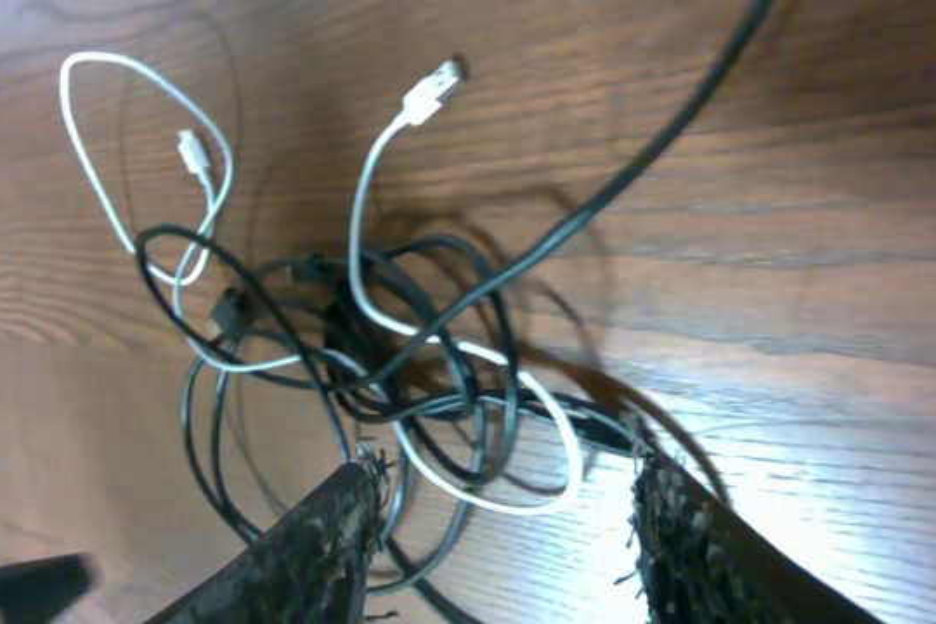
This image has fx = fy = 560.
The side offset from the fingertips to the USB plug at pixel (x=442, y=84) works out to 1.9 cm to the left.
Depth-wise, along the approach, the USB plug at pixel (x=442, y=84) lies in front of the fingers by 16.0 cm.
